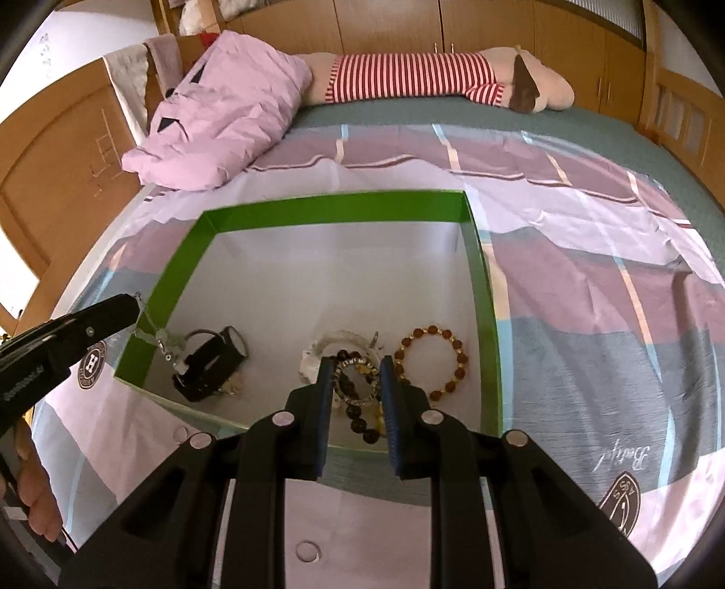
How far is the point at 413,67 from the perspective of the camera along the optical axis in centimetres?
63.1

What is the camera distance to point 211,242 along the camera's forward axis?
28.9 cm

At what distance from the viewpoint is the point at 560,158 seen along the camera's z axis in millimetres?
381

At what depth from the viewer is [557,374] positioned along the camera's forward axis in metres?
0.18

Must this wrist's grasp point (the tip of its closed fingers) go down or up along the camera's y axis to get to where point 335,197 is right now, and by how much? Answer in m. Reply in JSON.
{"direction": "up", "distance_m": 0.125}

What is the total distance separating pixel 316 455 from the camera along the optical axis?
67 millimetres

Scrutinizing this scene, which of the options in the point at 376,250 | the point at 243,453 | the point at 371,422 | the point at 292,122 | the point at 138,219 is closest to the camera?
the point at 243,453

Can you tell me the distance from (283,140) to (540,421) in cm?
68.6

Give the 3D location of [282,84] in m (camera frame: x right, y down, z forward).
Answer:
(-0.192, -0.533, 0.541)

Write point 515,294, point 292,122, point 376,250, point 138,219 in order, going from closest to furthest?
point 515,294, point 376,250, point 138,219, point 292,122

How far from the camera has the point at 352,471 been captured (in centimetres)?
16.8

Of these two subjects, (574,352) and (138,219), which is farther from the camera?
(138,219)

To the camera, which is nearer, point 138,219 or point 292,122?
point 138,219

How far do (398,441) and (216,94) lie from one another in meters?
0.71

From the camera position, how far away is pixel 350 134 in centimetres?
50.1

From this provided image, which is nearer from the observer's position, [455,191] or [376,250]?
[455,191]

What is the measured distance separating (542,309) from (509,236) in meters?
0.10

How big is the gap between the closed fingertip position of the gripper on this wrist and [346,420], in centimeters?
6.3

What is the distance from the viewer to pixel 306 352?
0.631ft

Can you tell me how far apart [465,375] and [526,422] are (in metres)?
0.06

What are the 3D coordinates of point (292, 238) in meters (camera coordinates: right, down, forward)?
(-0.070, -0.060, 0.287)

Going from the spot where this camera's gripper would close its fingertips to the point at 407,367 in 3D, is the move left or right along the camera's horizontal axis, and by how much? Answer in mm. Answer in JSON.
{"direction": "right", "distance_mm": 37}

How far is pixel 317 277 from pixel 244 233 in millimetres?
102

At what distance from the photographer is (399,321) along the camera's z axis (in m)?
0.24

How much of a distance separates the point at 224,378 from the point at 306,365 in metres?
0.08

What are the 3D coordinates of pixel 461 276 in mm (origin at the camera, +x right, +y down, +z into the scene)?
(95, -17, 244)

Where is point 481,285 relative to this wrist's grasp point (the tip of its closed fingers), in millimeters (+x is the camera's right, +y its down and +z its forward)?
(81, -43, 44)
